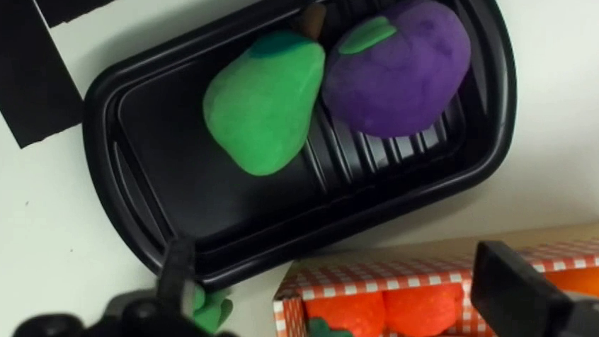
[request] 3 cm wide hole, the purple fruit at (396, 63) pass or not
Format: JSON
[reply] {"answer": false}
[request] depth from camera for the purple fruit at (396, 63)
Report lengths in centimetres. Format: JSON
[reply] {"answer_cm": 26.5}
